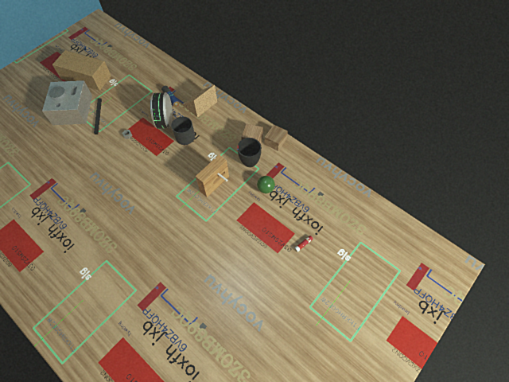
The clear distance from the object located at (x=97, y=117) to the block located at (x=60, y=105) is 0.019 meters.
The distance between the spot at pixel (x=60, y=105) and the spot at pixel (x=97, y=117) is 0.085 meters.
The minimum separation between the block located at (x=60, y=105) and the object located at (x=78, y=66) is 0.021 meters.
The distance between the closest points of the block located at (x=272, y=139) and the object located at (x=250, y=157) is 0.033 meters.
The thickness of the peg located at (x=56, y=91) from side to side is 0.038 meters.
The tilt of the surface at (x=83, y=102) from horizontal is 90 degrees.
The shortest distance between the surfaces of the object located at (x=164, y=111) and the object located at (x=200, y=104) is 0.033 meters.
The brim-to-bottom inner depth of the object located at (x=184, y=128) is 0.040 meters.
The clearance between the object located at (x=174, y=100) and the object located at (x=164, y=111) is 0.013 meters.
